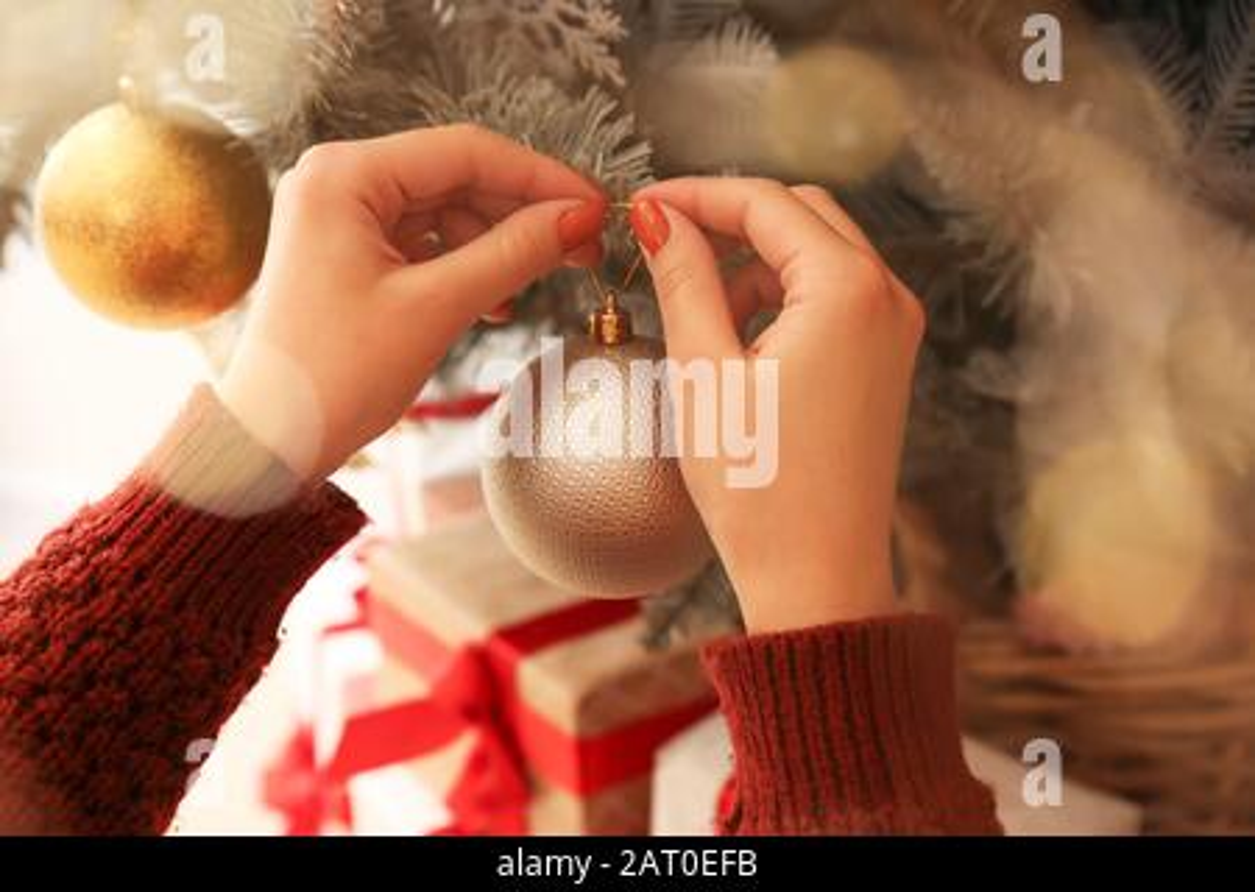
range to the kraft paper gift box @ (522, 689)	76.5 centimetres
